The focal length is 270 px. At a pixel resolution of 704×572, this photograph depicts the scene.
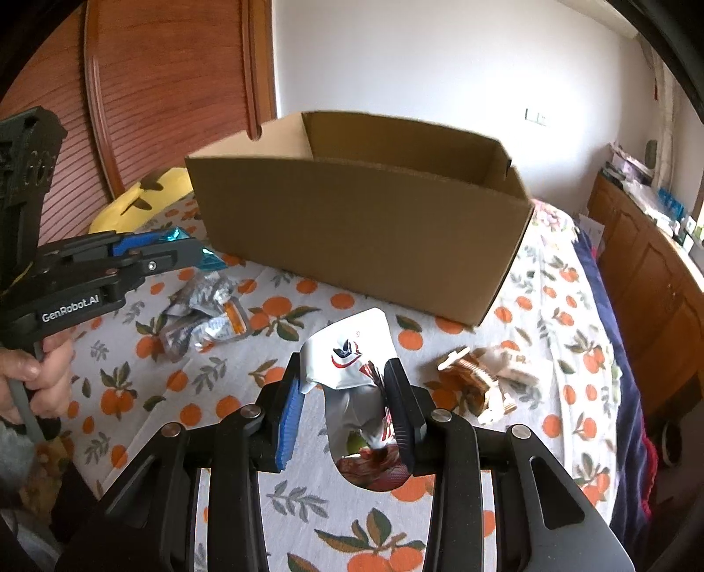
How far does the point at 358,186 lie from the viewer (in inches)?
6.72

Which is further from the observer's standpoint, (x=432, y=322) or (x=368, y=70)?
(x=368, y=70)

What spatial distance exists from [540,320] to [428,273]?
0.473 feet

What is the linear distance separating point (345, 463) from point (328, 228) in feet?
0.542

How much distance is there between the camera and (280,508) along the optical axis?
4.77 inches

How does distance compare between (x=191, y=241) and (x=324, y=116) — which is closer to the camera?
(x=191, y=241)

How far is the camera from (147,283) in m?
0.261

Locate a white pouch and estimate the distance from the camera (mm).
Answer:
(348, 361), 105 mm

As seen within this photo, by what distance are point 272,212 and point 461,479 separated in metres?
0.222

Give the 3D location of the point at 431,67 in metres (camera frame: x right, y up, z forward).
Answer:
(0.576, 1.478, 1.263)

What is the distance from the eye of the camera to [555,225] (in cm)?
86.3

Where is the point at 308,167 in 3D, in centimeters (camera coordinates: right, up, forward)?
(-2.5, 8.6, 17.3)

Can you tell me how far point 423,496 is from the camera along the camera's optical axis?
12.6cm

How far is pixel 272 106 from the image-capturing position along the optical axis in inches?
68.34

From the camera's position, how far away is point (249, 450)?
61 millimetres

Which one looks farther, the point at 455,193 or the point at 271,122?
the point at 271,122

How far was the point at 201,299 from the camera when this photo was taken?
0.725ft
